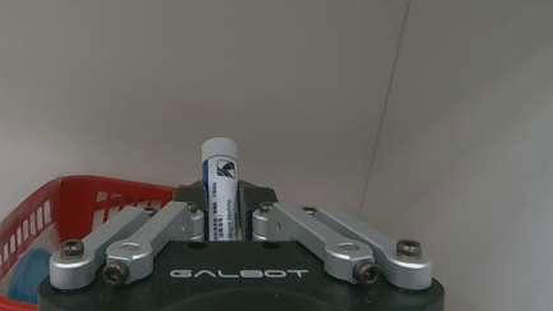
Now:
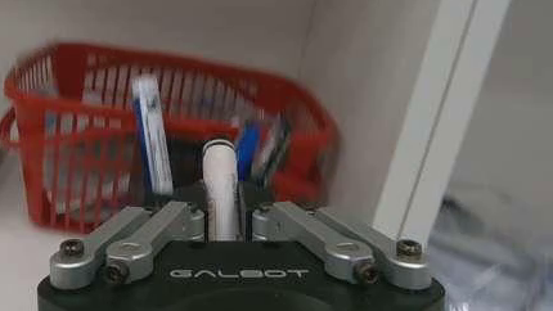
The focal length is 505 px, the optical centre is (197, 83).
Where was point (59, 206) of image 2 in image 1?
out of view
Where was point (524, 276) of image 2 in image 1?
out of view
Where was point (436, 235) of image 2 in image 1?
out of view
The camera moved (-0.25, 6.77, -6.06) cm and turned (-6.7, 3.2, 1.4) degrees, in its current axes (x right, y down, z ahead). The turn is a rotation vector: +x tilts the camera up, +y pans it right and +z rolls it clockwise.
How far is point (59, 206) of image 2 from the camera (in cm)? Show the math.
In image 1: out of view, so can't triangulate
Depth by eye ≈ 37.4 cm
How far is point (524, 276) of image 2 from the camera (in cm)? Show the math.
In image 1: out of view, so can't triangulate
Depth by eye ≈ 34.3 cm
